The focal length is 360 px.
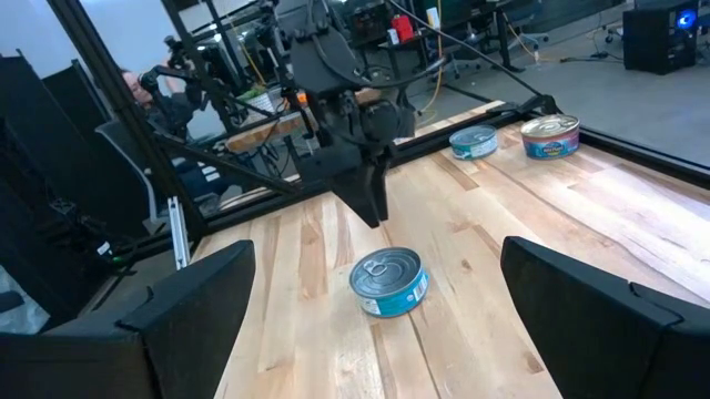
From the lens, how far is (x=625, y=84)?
2903 mm

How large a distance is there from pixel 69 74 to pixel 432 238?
14.055 ft

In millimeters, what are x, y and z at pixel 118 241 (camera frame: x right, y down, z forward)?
(-542, 99, 829)

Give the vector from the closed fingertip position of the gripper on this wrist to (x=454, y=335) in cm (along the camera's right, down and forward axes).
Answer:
(8.6, 11.3, 23.8)

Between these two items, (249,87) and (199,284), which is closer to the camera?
(199,284)

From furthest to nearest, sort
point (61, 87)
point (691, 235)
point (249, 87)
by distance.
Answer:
point (61, 87) → point (249, 87) → point (691, 235)

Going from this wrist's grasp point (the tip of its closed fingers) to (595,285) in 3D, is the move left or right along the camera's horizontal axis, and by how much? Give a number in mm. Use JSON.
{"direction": "right", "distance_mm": 39}

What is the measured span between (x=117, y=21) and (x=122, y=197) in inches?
67.46

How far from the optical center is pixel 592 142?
0.561 m

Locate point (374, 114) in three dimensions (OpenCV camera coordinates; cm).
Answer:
(2.3, -9.3, 40.7)

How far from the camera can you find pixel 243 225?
0.765 metres

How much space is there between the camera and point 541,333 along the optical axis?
3.54 inches

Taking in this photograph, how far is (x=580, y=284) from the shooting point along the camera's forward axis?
0.077 m

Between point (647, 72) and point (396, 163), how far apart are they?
11.005ft

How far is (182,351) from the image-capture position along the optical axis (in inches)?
2.71

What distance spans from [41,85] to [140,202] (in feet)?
4.488

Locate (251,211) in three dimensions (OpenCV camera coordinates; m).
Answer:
(-0.219, 0.028, 0.778)

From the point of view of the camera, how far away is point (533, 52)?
4604 mm

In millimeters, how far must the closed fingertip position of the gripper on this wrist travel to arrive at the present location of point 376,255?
344

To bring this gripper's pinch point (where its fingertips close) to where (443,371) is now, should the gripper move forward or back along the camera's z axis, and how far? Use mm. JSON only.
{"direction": "forward", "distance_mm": 208}

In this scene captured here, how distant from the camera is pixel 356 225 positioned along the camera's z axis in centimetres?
59.9

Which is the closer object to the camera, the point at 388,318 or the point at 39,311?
the point at 388,318

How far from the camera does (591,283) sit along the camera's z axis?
7.5 centimetres

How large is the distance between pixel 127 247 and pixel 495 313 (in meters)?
0.801

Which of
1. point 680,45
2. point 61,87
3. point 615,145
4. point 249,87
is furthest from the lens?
point 61,87

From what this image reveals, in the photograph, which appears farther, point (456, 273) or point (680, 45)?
point (680, 45)

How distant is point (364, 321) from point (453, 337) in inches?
3.96
